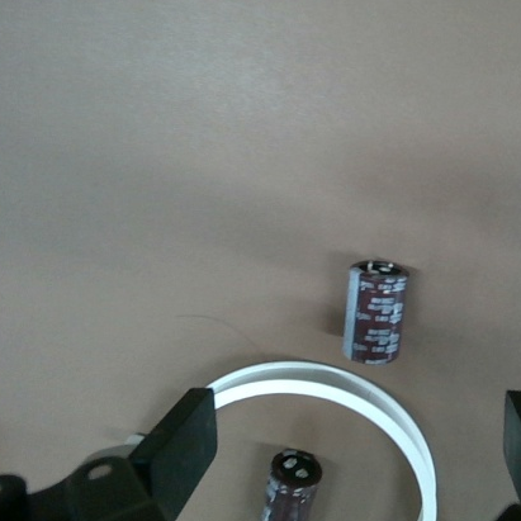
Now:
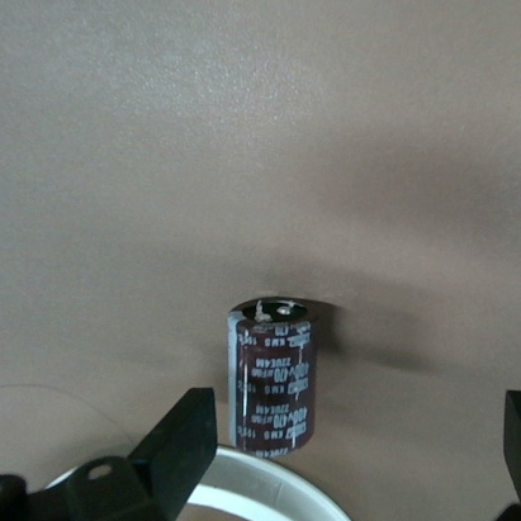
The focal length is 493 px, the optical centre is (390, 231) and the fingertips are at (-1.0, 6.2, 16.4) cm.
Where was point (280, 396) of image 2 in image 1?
[385, 323]
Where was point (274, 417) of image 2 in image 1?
[379, 337]
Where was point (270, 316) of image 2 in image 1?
[378, 271]
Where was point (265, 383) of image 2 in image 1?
[376, 314]
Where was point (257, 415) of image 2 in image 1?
[369, 335]
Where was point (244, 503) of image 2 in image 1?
[352, 398]
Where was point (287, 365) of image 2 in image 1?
[391, 303]
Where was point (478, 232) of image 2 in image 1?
[513, 223]
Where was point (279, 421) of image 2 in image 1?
[382, 340]
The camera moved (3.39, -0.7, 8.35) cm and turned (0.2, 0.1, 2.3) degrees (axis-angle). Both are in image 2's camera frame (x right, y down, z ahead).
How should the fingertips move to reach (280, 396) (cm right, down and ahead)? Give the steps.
In image 1: (385, 323)
Lens distortion: small
With the camera's turn undone = (385, 323) rotated by (-0.2, -0.1, -2.3) degrees = (388, 325)
Parallax in x = 388 - 280 = 108 px
Pixels from centre = 388 - 390 = -2 px
Depth = (focal length × move right - pixels from centre × move ahead) / parallax = (493 × 3.39 - (-2) × 8.35) / 108 = (1671.27 - (-16.7)) / 108 = 1687.97 / 108 = 15.6 cm
Right of the camera = (x - centre x) × depth / focal length = (280 - 390) × 15.6 / 493 = -3.5 cm
Down from the camera = (y - centre y) × depth / focal length = (396 - 231) × 15.6 / 493 = 5.2 cm
From the fingertips = (right, down, depth) - fingertips = (-3.5, 5.2, 15.6) - (-1.0, 6.2, 16.4) = (-2.5, -1.0, -0.8) cm
Is that point where the fingertips would close? maybe
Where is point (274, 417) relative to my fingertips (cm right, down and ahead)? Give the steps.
In image 1: (379, 337)
Lens distortion: small
With the camera's turn undone = (379, 337) rotated by (-0.2, -0.1, -2.3) degrees = (382, 339)
Parallax in x = 382 - 274 = 108 px
Pixels from centre = 382 - 390 = -8 px
Depth = (focal length × move right - pixels from centre × move ahead) / parallax = (493 × 3.39 - (-8) × 8.35) / 108 = (1671.27 - (-66.8)) / 108 = 1738.07 / 108 = 16.1 cm
Right of the camera = (x - centre x) × depth / focal length = (274 - 390) × 16.1 / 493 = -3.8 cm
Down from the camera = (y - centre y) × depth / focal length = (417 - 231) × 16.1 / 493 = 6.1 cm
From the fingertips = (right, down, depth) - fingertips = (-3.8, 6.1, 16.1) - (-1.0, 6.2, 16.4) = (-2.8, -0.1, -0.3) cm
Is that point where the fingertips would close? maybe
